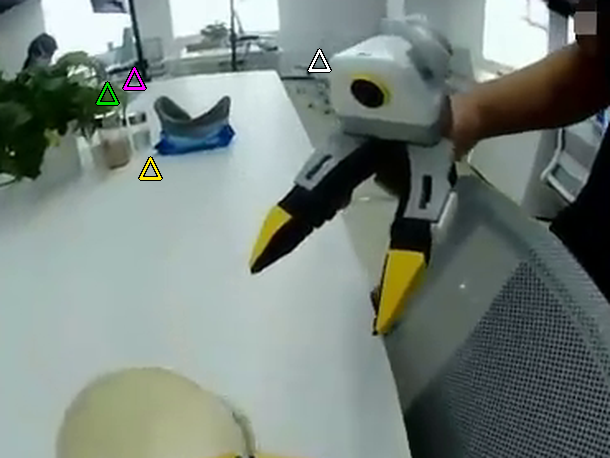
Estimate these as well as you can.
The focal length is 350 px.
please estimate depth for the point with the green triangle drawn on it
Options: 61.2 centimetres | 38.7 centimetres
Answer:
61.2 centimetres
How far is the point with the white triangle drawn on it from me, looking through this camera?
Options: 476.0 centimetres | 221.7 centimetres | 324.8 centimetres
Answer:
476.0 centimetres
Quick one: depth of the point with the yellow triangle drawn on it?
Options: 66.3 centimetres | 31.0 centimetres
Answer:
66.3 centimetres
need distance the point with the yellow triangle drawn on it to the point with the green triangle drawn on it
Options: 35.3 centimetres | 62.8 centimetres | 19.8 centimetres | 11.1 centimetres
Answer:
19.8 centimetres
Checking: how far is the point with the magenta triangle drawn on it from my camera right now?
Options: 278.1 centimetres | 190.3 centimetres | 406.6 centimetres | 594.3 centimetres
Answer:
190.3 centimetres
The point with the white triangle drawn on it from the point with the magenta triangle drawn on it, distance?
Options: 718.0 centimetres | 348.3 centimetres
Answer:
348.3 centimetres
